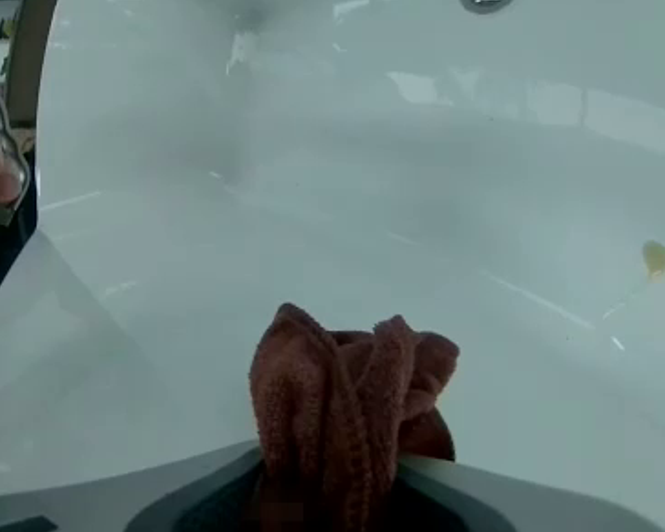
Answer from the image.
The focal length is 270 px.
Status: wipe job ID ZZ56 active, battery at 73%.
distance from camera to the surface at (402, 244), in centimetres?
The estimated depth of the surface at (402, 244) from the camera is 31.3 cm.
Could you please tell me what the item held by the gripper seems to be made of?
It seems to be made of soft, fuzzy fabric, like terry cloth.
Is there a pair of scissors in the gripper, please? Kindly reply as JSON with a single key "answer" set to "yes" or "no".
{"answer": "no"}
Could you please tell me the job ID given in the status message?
ZZ56
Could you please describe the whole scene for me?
A gripper at the bottom of the view is holding a bunched reddish-brown cloth over a smooth, glossy white surface that looks like the inside of a sink or tub. There is a round metallic fitting at the top edge and a small yellowish spot at the right edge. Part of something shiny and some darker background can be seen at the far left.
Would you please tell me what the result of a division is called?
The quotient
